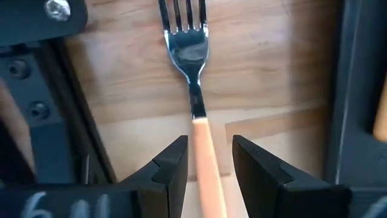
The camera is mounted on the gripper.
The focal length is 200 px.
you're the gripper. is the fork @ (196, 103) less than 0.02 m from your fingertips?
no
